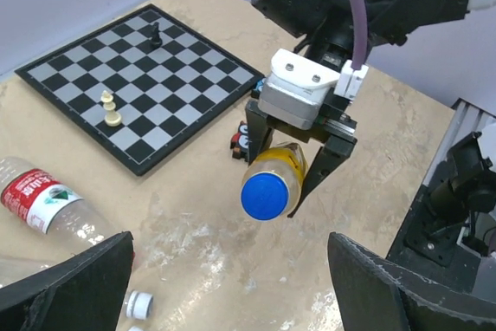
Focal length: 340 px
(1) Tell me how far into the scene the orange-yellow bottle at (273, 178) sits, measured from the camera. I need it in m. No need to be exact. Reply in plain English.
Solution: The orange-yellow bottle at (273, 178) sits 0.21 meters from the camera.
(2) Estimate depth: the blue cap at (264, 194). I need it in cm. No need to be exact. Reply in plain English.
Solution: The blue cap at (264, 194) has a depth from the camera of 21 centimeters.
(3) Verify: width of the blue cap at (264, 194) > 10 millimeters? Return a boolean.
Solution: True
